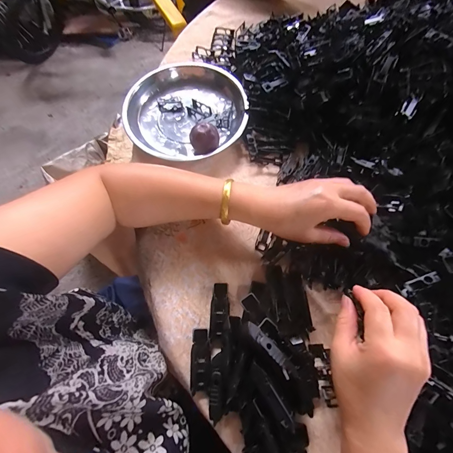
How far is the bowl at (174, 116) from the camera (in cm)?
40.9
